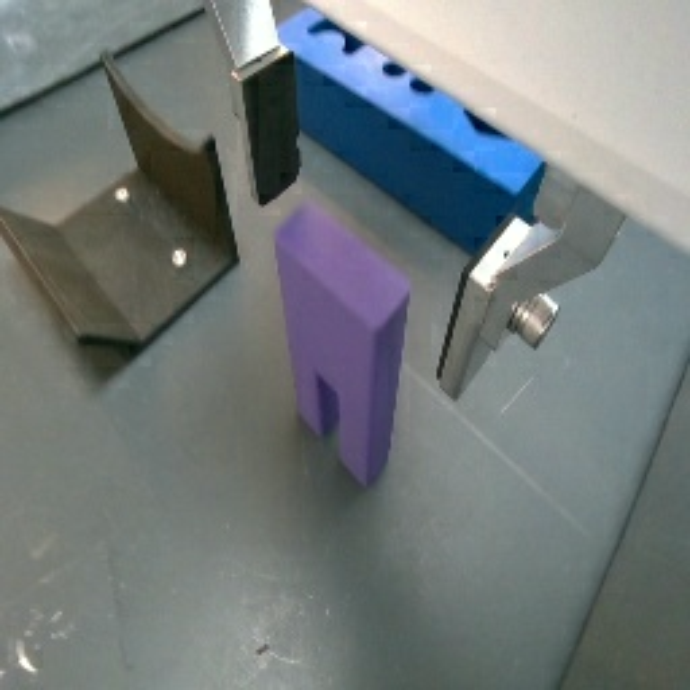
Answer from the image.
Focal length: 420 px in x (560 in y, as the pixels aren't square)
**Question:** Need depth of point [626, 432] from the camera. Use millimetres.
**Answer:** Roughly 230 millimetres from the viewpoint.

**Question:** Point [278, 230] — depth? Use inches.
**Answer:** It's 6.3 inches away.

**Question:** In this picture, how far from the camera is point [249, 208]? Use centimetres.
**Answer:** Depth: 32.0 centimetres.

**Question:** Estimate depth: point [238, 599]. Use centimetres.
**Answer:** The camera is 19.6 centimetres from point [238, 599].

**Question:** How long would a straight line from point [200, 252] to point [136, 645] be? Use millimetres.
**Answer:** About 182 millimetres.

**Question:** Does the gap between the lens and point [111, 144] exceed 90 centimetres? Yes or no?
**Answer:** no

